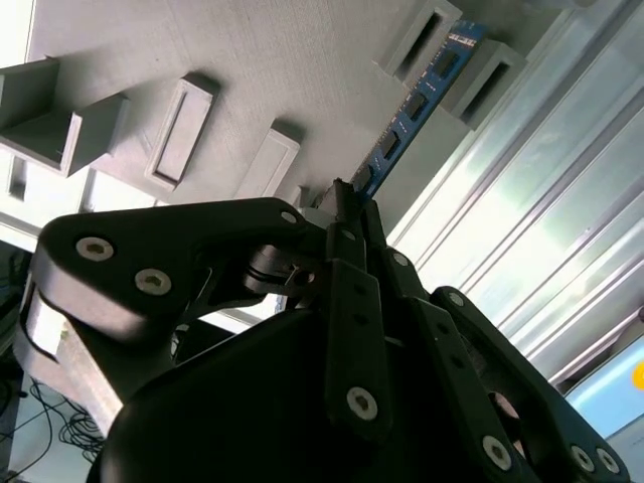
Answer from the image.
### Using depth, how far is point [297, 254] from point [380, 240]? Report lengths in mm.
Roughly 40 mm.

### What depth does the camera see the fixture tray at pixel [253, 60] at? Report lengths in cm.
Roughly 18.9 cm.

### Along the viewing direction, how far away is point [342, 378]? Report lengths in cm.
Roughly 6.9 cm.

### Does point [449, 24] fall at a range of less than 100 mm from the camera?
No.

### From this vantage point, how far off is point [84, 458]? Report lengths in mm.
Roughly 1619 mm.

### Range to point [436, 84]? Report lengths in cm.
Roughly 14.5 cm.

